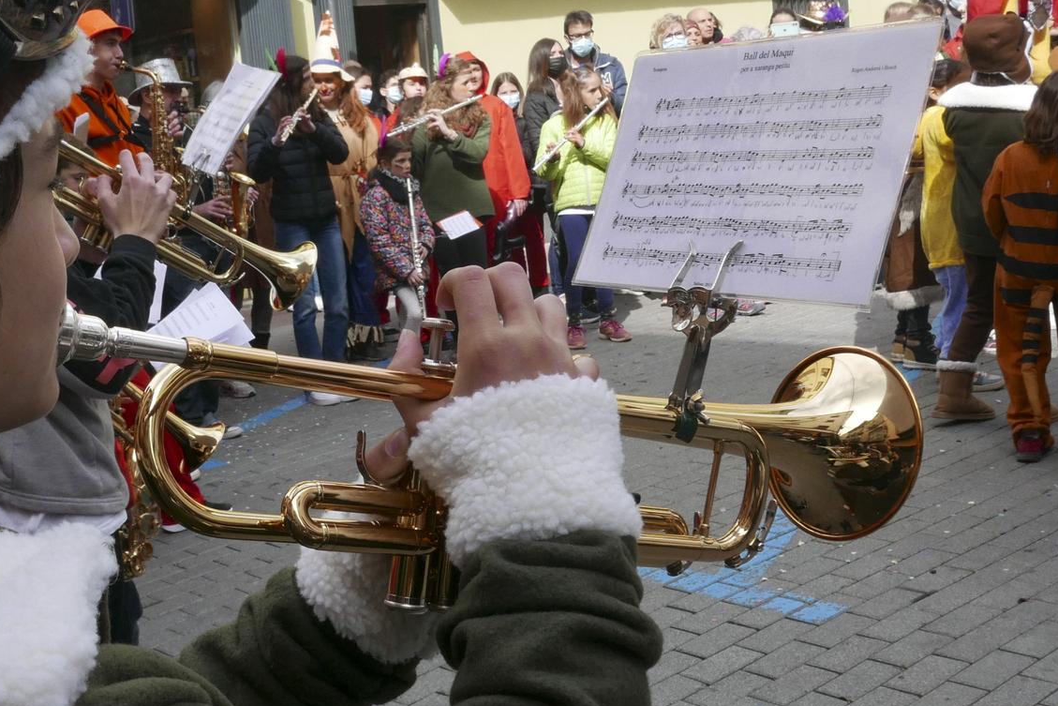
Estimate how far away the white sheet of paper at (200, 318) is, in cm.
302.0
